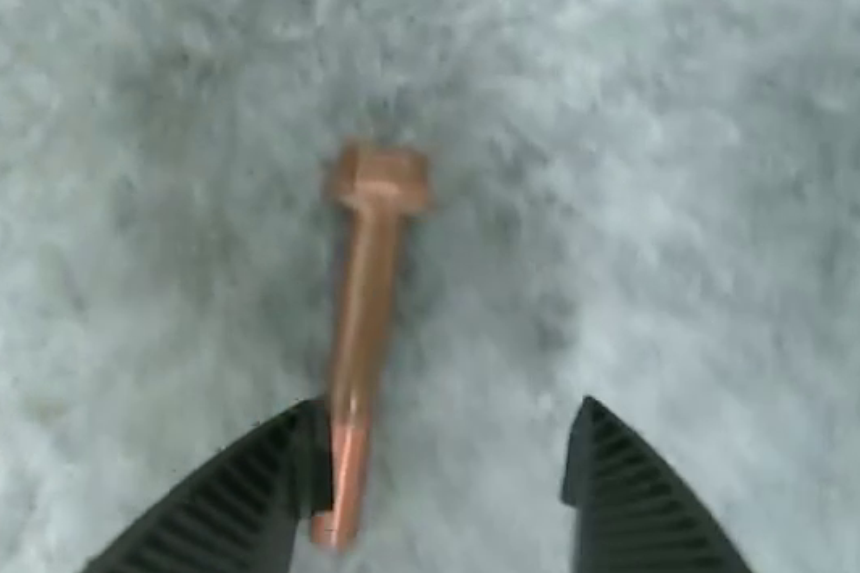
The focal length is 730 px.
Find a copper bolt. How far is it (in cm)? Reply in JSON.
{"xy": [381, 183], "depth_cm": 12.0}
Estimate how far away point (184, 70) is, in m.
0.131
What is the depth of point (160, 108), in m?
0.132
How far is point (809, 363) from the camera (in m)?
0.138
